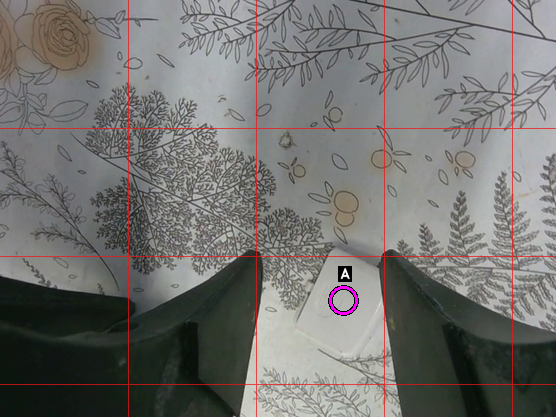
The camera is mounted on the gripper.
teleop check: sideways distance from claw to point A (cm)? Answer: right: 1.1
